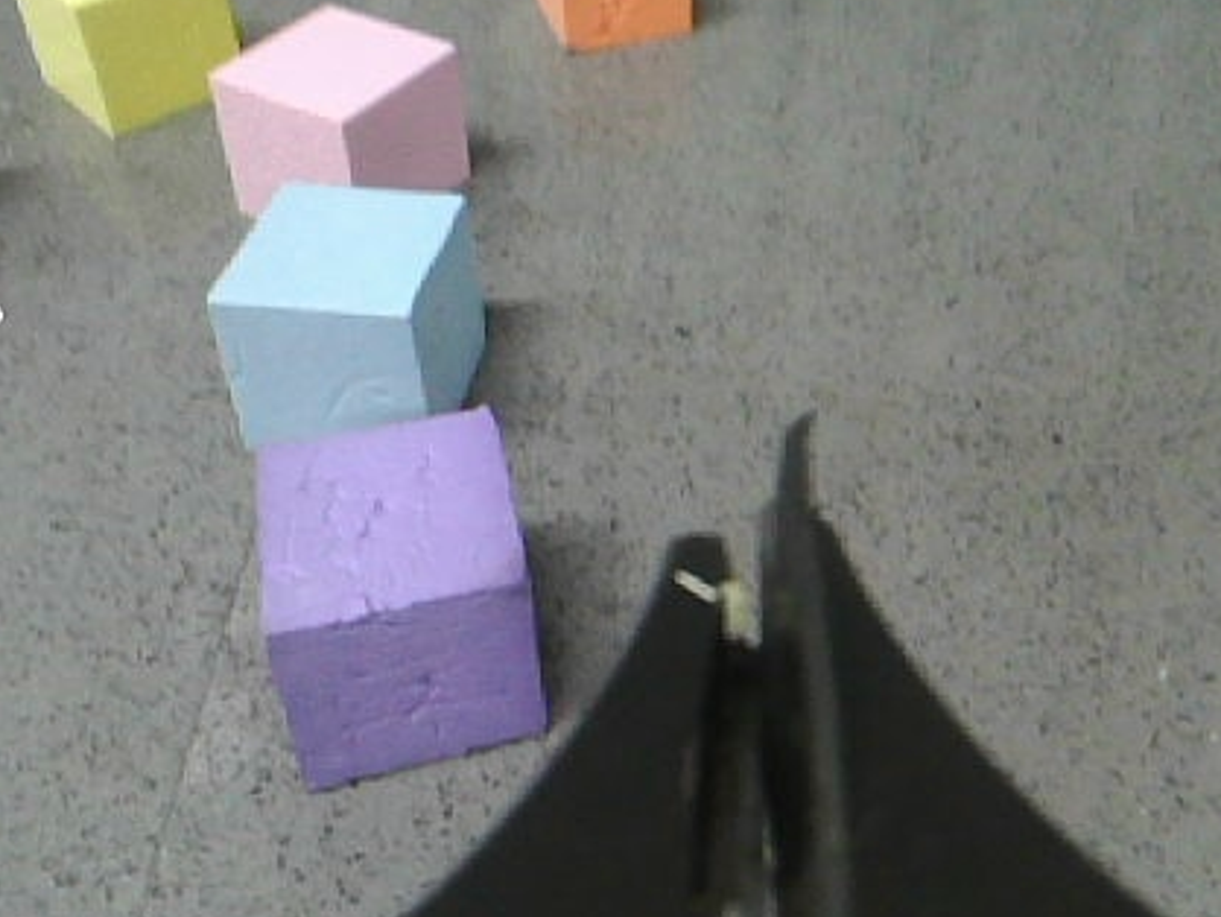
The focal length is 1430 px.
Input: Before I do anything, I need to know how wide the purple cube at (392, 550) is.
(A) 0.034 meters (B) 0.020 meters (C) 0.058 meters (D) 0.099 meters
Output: (C)
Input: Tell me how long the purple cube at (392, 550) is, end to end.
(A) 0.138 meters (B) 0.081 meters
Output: (B)
